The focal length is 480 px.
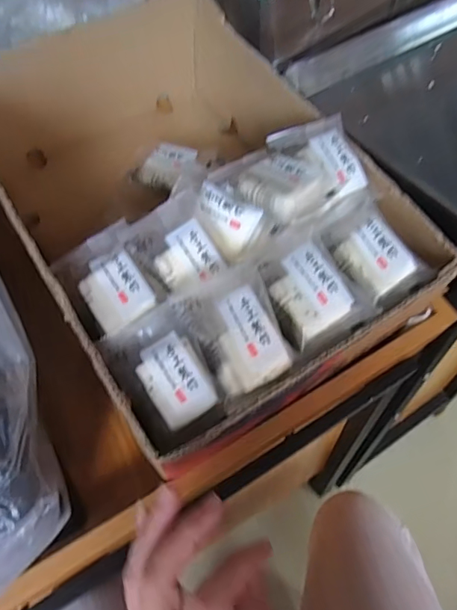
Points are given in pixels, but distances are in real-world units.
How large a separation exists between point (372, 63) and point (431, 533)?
1.00m

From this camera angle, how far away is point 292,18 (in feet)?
1.93

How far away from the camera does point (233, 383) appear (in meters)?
0.35

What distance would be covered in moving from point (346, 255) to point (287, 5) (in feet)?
1.23

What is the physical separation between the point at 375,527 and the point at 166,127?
22.02 inches

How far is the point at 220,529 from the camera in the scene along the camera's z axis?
758 millimetres

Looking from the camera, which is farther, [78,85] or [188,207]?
[78,85]

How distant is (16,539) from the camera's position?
0.880 ft

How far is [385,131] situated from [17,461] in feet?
2.64

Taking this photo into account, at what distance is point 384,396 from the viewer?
620 millimetres

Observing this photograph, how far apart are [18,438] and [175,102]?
0.49 m

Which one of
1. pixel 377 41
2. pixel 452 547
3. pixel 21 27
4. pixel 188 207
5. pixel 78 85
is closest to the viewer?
pixel 188 207

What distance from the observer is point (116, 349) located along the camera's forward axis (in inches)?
14.07

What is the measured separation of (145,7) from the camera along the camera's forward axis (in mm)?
542

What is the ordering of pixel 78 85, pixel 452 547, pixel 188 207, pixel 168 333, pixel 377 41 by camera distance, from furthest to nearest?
pixel 452 547, pixel 377 41, pixel 78 85, pixel 188 207, pixel 168 333

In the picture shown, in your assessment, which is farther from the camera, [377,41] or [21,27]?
[377,41]

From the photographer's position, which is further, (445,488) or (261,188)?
(445,488)

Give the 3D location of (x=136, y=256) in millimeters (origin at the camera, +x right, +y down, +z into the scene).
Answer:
(-73, -39, 379)

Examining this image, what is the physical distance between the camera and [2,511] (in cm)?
25.0

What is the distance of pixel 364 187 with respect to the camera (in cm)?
41.3

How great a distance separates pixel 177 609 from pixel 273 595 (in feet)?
2.45

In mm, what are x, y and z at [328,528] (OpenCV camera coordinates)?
(120, 268, 577)

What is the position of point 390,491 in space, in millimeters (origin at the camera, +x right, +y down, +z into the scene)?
(382, 440, 1133)
